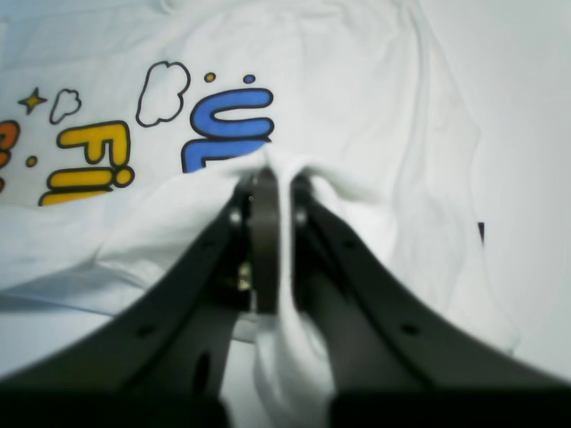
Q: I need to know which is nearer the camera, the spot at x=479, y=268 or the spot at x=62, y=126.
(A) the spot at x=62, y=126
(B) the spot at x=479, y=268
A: (B) the spot at x=479, y=268
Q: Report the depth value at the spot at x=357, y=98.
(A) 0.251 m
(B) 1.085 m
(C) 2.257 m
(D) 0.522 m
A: (A) 0.251 m
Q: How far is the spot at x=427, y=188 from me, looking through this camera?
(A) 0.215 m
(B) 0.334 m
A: (A) 0.215 m
